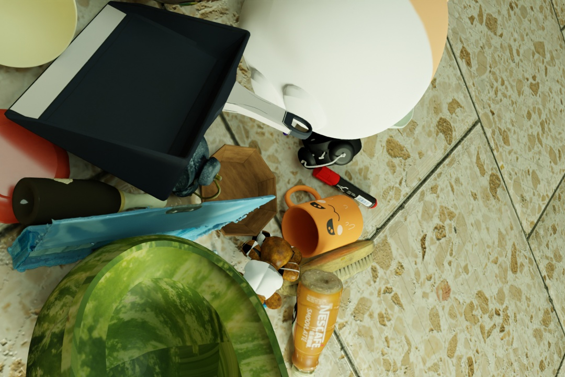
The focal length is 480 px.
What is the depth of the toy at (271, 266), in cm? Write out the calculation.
Opposite edges: (250, 285), (299, 250)
Real span across the view ~ 8.1 cm
Apparent span = sqrt((299 - 250)**2 + (285 - 250)**2) = 60 px
Depth = focal length * real span / apparent span = 480 * 8.1 / 60 = 64.8 cm
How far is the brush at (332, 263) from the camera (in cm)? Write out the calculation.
Opposite edges: (277, 292), (372, 261)
Real span across the view ~ 15.1 cm
Apparent span = sqrt((372 - 277)**2 + (292 - 261)**2) = 100 px
Depth = focal length * real span / apparent span = 480 * 15.1 / 100 = 72.5 cm
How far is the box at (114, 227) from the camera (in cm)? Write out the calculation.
Opposite edges: (8, 249), (256, 208)
Real span across the view ~ 26.0 cm
Apparent span = sqrt((256 - 8)**2 + (249 - 208)**2) = 251 px
Depth = focal length * real span / apparent span = 480 * 26.0 / 251 = 49.7 cm
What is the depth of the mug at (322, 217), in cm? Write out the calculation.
Opposite edges: (281, 221), (363, 221)
Real span across the view ~ 12.3 cm
Apparent span = 363 - 281 = 82 px
Depth = focal length * real span / apparent span = 480 * 12.3 / 82 = 72.0 cm
